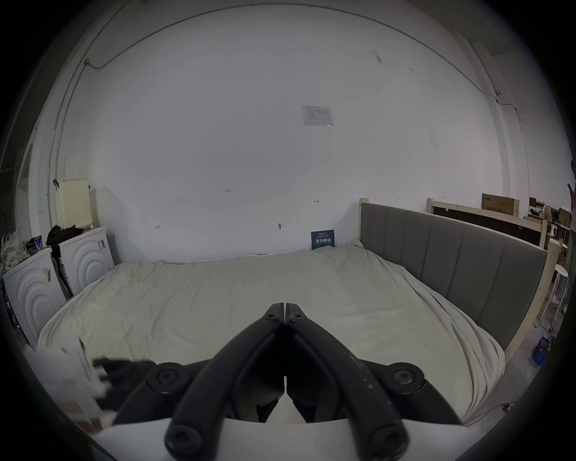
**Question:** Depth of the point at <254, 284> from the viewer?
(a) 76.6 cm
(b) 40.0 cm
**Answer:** a

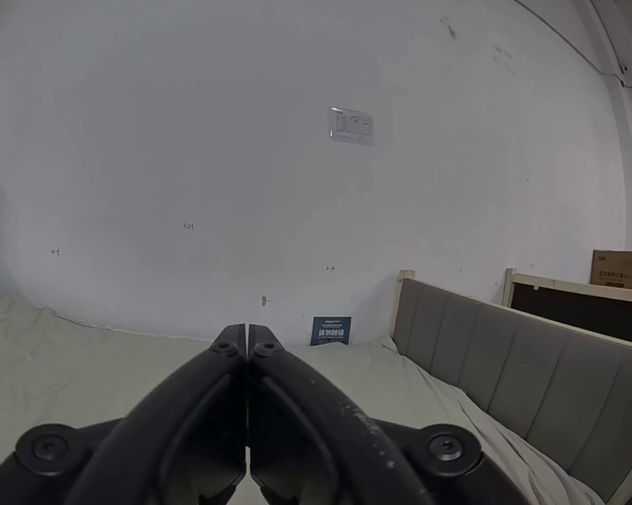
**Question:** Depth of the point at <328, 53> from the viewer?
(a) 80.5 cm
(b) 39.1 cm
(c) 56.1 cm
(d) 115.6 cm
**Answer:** d

